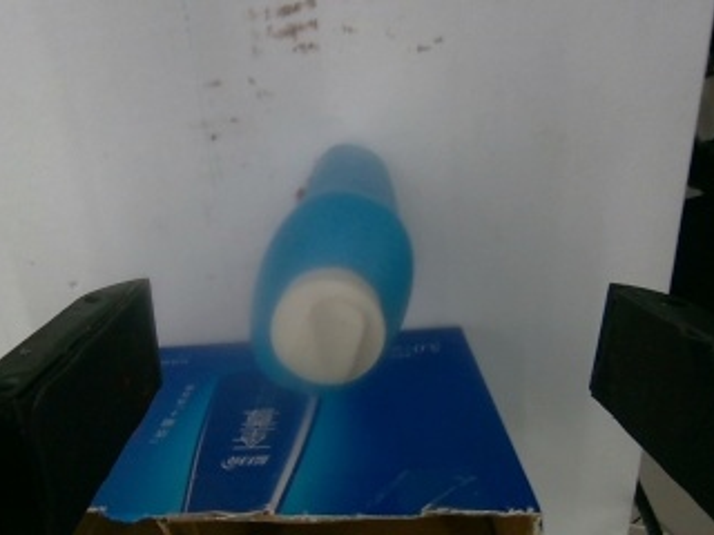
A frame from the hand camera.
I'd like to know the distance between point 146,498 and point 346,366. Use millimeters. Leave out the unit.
133
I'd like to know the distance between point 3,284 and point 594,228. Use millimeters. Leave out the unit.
417
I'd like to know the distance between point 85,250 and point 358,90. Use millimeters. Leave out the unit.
216
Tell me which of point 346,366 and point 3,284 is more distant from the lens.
point 3,284
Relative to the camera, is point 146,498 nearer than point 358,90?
yes
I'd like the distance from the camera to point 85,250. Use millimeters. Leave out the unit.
327
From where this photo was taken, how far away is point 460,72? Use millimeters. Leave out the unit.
305
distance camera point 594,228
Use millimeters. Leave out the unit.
335
